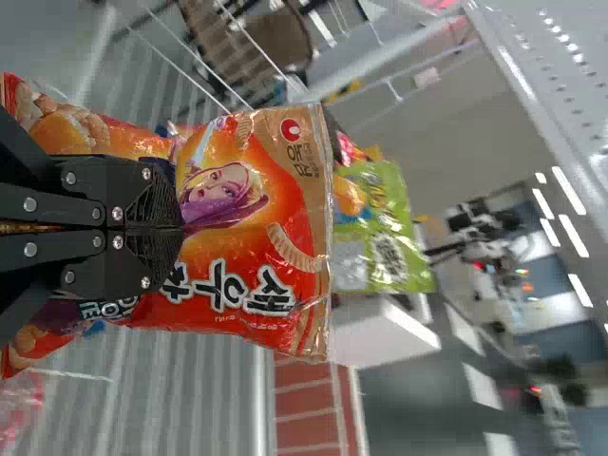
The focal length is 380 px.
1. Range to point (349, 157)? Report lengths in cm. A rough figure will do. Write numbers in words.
one hundred fifty-one centimetres
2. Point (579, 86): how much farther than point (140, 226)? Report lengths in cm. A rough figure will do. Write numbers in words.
twenty centimetres
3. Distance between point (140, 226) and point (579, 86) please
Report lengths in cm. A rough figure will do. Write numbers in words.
thirty-nine centimetres
